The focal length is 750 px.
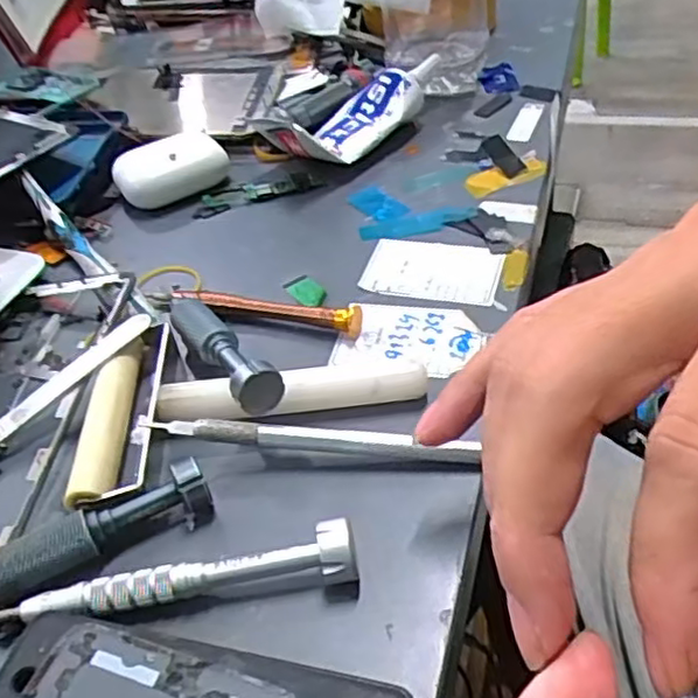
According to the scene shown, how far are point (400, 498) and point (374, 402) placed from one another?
0.136ft

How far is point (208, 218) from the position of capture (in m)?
0.388

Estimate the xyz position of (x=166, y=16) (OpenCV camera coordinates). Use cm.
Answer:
(-13.5, -24.6, 55.3)

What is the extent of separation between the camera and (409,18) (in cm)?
49.0

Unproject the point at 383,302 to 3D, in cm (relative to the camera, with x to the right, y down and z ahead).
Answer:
(1.5, -2.0, 32.2)

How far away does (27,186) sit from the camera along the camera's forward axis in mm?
382

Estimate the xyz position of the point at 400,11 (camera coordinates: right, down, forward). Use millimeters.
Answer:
(34, -222, 491)

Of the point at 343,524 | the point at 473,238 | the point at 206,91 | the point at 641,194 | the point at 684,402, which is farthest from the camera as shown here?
the point at 641,194

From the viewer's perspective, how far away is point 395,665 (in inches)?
8.11

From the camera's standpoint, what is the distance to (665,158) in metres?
1.687

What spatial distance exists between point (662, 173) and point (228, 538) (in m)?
1.635

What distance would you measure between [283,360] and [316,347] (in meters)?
0.015

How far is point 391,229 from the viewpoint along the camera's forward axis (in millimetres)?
360

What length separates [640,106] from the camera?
1930 mm

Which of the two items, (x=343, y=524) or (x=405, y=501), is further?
(x=405, y=501)

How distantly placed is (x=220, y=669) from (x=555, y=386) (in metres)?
0.113

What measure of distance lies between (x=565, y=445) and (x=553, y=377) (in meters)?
0.014

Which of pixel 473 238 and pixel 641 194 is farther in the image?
pixel 641 194

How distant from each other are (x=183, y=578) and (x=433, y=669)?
7.7cm

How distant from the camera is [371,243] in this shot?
1.172 feet

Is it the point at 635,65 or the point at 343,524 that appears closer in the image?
the point at 343,524

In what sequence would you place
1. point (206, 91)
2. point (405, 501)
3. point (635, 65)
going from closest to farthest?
1. point (405, 501)
2. point (206, 91)
3. point (635, 65)

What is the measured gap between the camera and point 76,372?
0.958 ft
